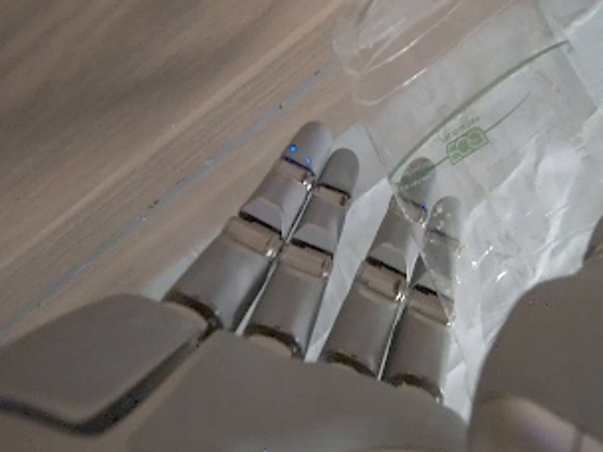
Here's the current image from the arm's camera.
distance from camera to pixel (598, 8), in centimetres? 53.1 centimetres
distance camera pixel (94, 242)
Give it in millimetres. 316 millimetres
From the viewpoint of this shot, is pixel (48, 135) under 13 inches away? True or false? true
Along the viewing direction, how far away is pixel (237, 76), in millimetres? 233 millimetres
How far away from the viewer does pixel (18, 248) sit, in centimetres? 24.7 centimetres
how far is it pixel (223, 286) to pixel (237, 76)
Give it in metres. 0.149 metres
